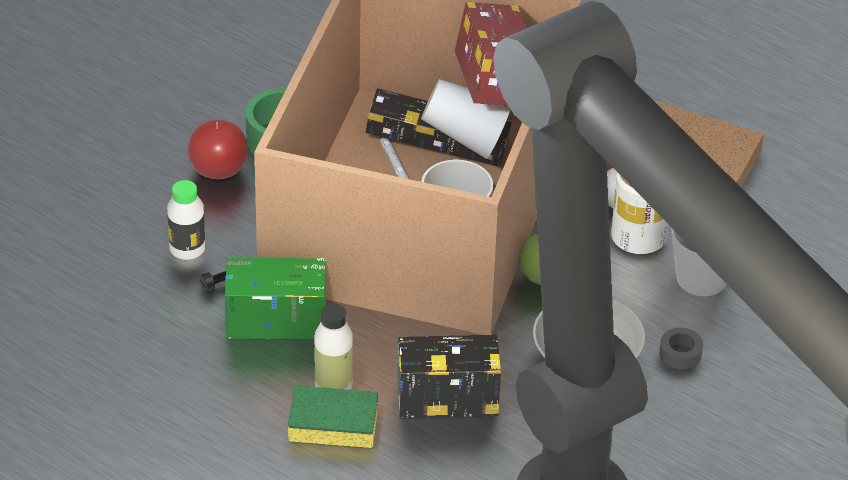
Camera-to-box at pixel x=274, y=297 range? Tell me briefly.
Close to 3.46m.
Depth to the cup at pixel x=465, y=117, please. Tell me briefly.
3.64m or so.
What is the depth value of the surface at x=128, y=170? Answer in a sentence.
That's 3.73m.
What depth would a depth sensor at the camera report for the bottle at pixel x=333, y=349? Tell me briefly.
Approximately 3.38m.
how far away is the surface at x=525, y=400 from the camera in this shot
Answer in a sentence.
I'd estimate 3.20m.
